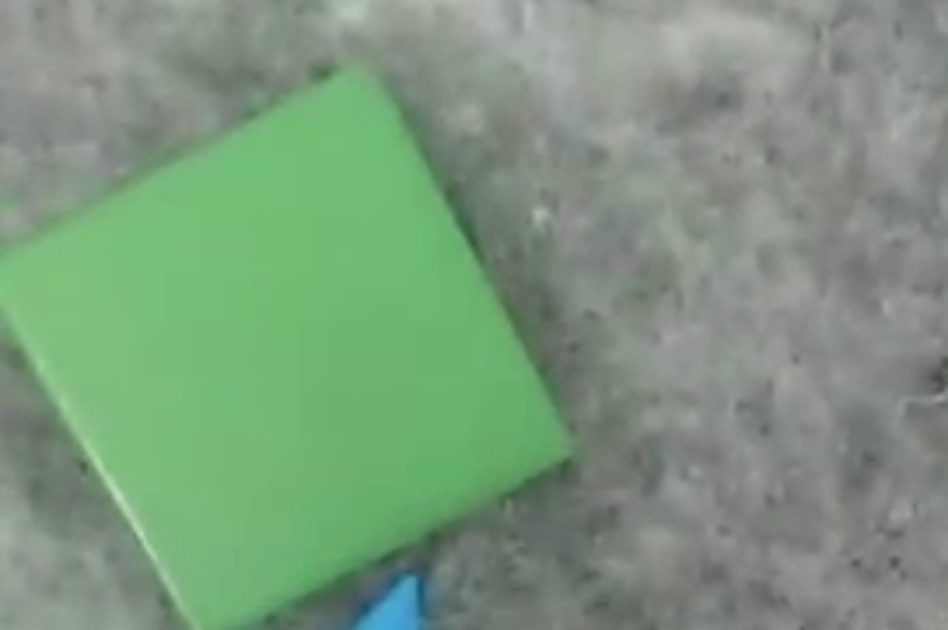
<question>Is the green square small enough across to fit between gripper fingers set to 2 cm? Write 1 for yes and 0 for no.</question>
<answer>0</answer>
<question>Tell me: right or left, which way does the green square have to move to be centred across the width of the photo?</question>
<answer>right</answer>
